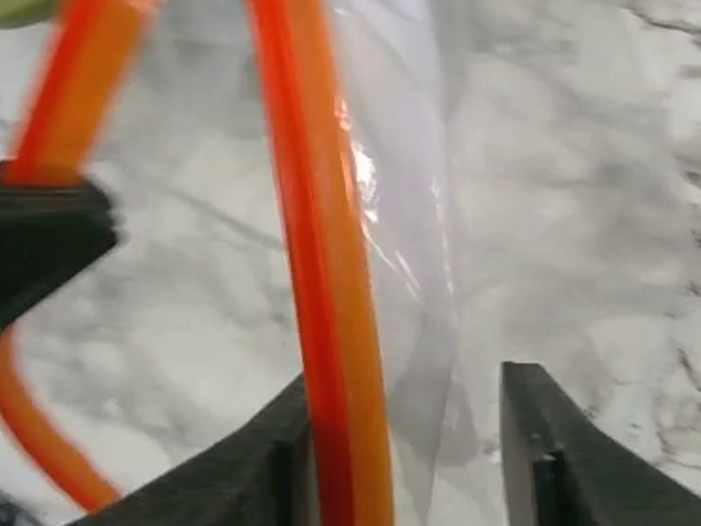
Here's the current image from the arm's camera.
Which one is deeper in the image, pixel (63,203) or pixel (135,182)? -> pixel (135,182)
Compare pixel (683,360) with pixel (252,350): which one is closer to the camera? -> pixel (683,360)
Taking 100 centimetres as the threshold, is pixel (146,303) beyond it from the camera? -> no
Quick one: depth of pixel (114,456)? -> 49.5 centimetres
